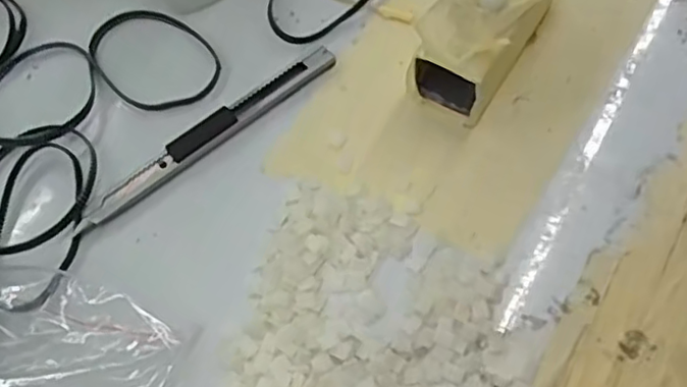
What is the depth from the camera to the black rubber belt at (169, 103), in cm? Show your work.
Opposite edges: (90, 58), (219, 59)
True size parallel to the image plane: about 6.1 cm
Size in pixels = sqrt((219 - 90)^2 + (59 - 58)^2) = 129 px
Focal length: about 670 px
Distance = focal length * true size / size in pixels = 670 * 6.1 / 129 = 31.7 cm
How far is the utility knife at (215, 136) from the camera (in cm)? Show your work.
Opposite edges: (77, 226), (329, 49)
True size parallel to the image plane: about 13.4 cm
Size in pixels = sqrt((329 - 77)^2 + (226 - 49)^2) = 308 px
Distance = focal length * true size / size in pixels = 670 * 13.4 / 308 = 29.1 cm
